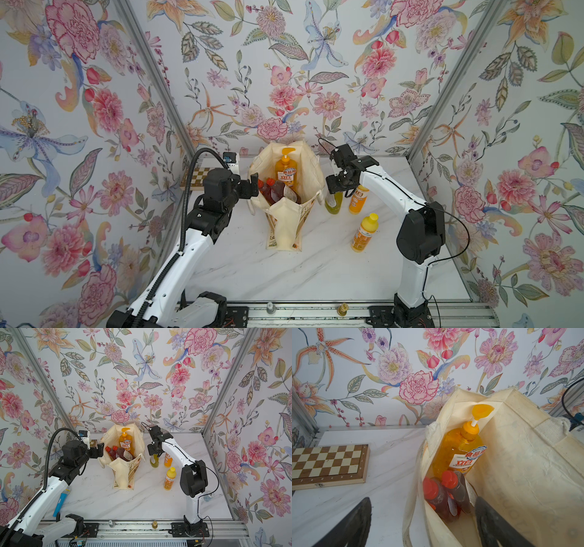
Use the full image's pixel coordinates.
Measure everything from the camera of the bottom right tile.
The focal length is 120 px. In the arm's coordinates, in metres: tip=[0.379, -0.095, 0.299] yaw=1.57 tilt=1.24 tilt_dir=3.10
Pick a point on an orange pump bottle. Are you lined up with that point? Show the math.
Orange pump bottle: pixel (456, 451)
Going straight down, the gripper lands at: (410, 544)
Error right in the picture ≈ 0.084 m
Error up in the picture ≈ 0.131 m
Picture right, in the arm's axes = (cos(yaw), sin(yaw)) = (cos(1.57), sin(1.57)) = (0.001, 1.000)
Picture up, in the arm's axes = (-sin(yaw), cos(yaw)) = (-1.000, 0.001)
Move = error right * picture right + error up * picture up = 0.084 * (0.001, 1.000) + 0.131 * (-1.000, 0.001) = (-0.131, 0.084) m
Target = tip + move = (0.379, -0.095) + (-0.131, 0.084) = (0.248, -0.011) m
Length of the move = sqrt((-0.131)^2 + 0.084^2) = 0.156 m
Lined up (within 0.02 m)? 0.156 >= 0.02, so no
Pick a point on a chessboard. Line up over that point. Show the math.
Chessboard: pixel (322, 464)
Going straight down, the gripper lands at: (410, 544)
Error right in the picture ≈ -0.282 m
Error up in the picture ≈ 0.172 m
Picture right, in the arm's axes = (cos(yaw), sin(yaw)) = (cos(1.57), sin(1.57)) = (0.001, 1.000)
Picture up, in the arm's axes = (-sin(yaw), cos(yaw)) = (-1.000, 0.001)
Move = error right * picture right + error up * picture up = -0.282 * (0.001, 1.000) + 0.172 * (-1.000, 0.001) = (-0.172, -0.282) m
Target = tip + move = (0.379, -0.095) + (-0.172, -0.282) = (0.207, -0.377) m
Length of the move = sqrt((-0.172)^2 + (-0.282)^2) = 0.330 m
Lined up before moving (within 0.02 m)? 0.330 >= 0.02, so no
